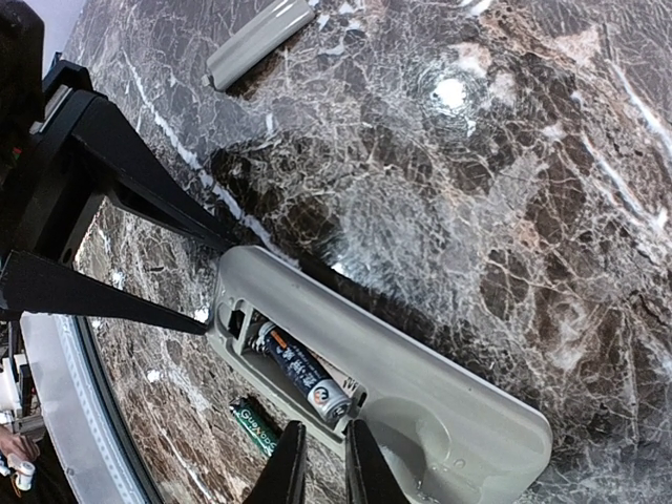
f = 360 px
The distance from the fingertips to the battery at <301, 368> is 2.2 centimeters.
